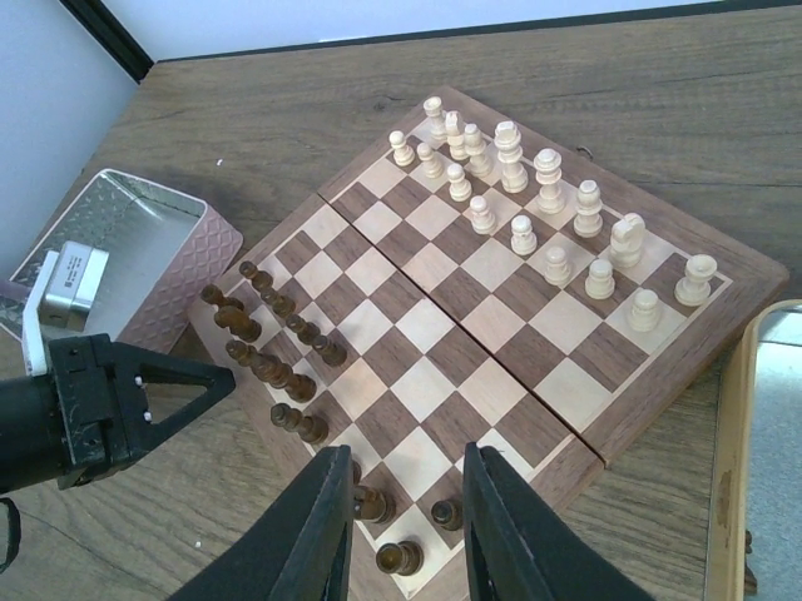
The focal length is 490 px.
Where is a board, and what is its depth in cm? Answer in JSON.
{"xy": [608, 376], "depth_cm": 26.3}
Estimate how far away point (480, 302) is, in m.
0.308
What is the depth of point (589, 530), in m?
0.256
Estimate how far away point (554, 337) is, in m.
0.282
